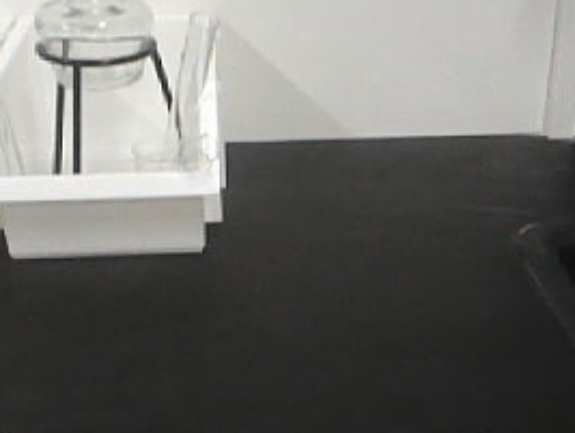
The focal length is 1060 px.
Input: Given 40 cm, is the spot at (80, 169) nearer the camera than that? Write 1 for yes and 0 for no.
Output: 0
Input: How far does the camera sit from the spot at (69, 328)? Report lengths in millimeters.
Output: Looks like 649 mm.
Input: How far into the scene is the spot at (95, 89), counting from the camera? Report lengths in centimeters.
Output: 72.3 cm or so.
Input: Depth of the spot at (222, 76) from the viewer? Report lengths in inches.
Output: Approximately 35.7 in.
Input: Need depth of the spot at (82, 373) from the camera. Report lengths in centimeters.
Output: Somewhere near 60.6 cm.
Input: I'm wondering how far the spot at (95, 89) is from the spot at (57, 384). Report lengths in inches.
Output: Looks like 8.6 in.
